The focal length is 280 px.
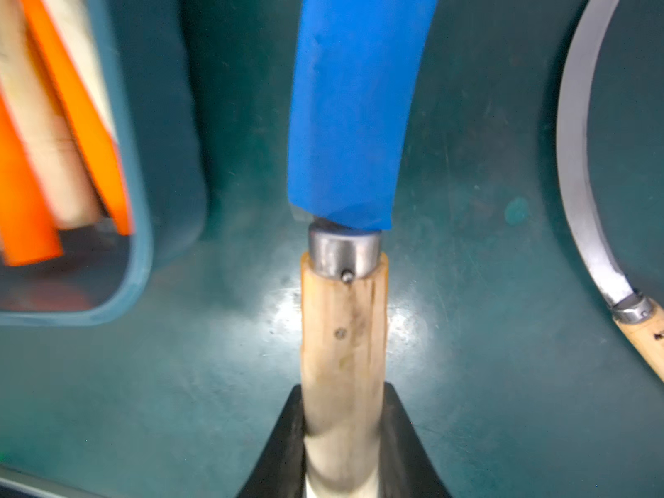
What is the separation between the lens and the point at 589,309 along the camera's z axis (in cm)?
16.6

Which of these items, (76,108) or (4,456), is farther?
(4,456)

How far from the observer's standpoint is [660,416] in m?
0.175

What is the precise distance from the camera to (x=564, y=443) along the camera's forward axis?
7.52 inches

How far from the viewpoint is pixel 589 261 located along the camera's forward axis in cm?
15.4

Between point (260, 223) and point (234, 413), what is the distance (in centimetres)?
15.6

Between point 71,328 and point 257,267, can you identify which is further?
point 71,328

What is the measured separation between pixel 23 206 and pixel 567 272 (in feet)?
1.038

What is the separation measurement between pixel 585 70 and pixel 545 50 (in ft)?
0.068

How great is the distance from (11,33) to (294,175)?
0.205 m

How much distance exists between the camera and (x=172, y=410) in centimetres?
24.5

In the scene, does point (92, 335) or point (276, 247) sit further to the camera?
point (92, 335)

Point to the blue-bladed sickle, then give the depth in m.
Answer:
(351,108), 0.059 m

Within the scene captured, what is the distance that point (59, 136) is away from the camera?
0.165m

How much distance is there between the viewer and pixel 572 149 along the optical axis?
0.144 metres

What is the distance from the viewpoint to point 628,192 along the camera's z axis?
0.147m

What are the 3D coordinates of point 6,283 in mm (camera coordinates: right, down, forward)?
(-191, 19, 163)

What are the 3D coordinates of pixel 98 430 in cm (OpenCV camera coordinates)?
(-22.5, 16.3, 26.8)
